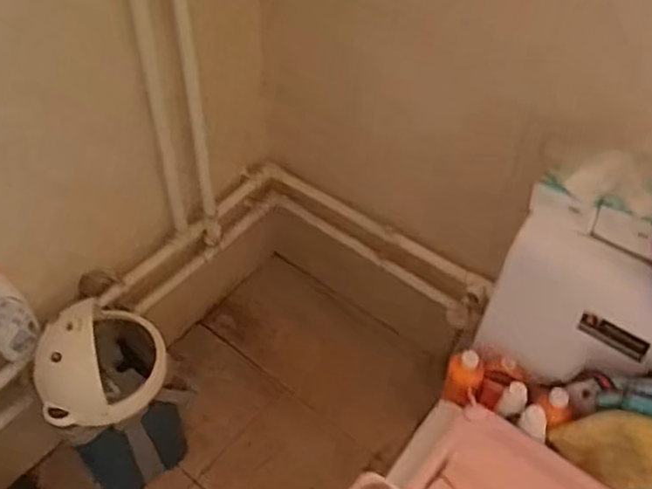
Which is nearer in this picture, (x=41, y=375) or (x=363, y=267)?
(x=41, y=375)

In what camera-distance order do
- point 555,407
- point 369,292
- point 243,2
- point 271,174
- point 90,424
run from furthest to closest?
point 369,292 > point 271,174 > point 243,2 > point 90,424 > point 555,407

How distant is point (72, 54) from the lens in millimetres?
1066

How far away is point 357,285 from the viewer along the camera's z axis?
178.2 centimetres

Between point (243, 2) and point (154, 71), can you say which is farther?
point (243, 2)

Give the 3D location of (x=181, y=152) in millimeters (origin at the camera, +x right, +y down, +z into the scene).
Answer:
(-279, -178, 1296)

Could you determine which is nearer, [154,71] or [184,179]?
[154,71]

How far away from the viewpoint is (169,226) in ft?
4.532

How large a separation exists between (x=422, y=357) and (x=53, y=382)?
93.3 cm

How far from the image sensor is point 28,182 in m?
1.144

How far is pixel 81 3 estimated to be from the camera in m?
1.008

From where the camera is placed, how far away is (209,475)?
148.5 centimetres

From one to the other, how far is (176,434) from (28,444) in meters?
0.302

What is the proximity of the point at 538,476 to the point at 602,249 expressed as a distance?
33.1cm

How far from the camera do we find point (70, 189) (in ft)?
3.954

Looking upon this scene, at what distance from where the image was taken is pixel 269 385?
1590mm

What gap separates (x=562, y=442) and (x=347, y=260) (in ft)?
2.800

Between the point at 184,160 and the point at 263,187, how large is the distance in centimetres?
28.7

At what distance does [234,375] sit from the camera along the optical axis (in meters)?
1.604

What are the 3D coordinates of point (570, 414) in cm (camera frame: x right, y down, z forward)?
(36.3, 25.2, 101.5)

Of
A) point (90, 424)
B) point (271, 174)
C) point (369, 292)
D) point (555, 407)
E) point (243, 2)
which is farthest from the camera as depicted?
point (369, 292)

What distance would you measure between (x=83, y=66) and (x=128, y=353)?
55.0 cm

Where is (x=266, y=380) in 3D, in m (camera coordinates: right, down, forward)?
(-0.142, 0.323, 1.600)
